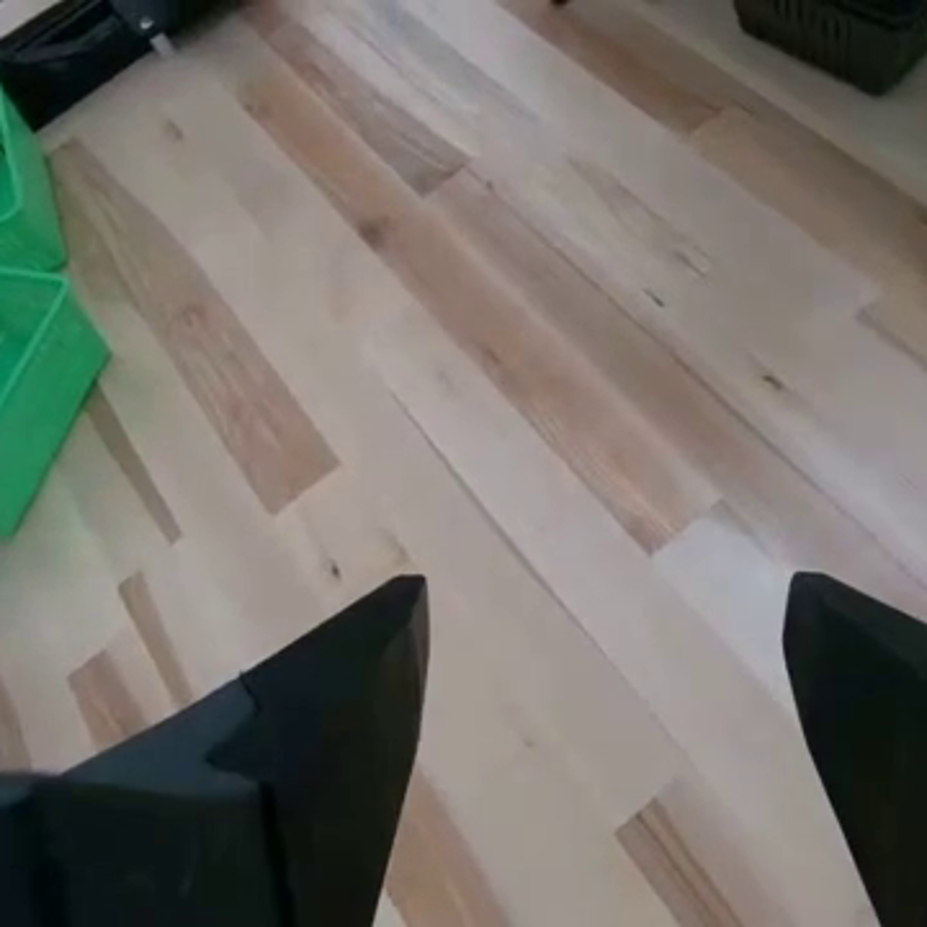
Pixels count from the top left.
the black meshed basket seen at (x=866, y=39) side relative to gripper (left/right):
right
forward reach from the gripper tips to the black meshed basket seen at (x=866, y=39) (cm):
39.0
